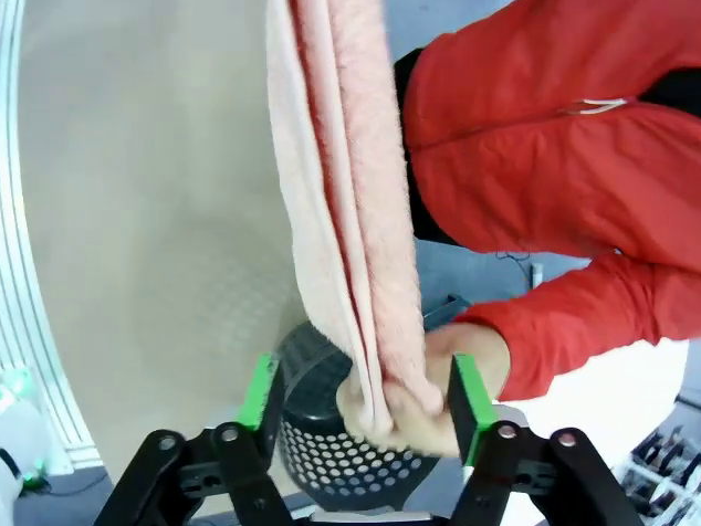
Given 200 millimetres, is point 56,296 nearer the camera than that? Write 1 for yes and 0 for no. 0
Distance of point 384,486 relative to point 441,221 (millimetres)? 427
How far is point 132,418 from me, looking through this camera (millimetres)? 529
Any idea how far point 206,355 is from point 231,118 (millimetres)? 349
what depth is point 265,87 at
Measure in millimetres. 541
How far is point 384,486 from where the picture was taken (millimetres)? 494
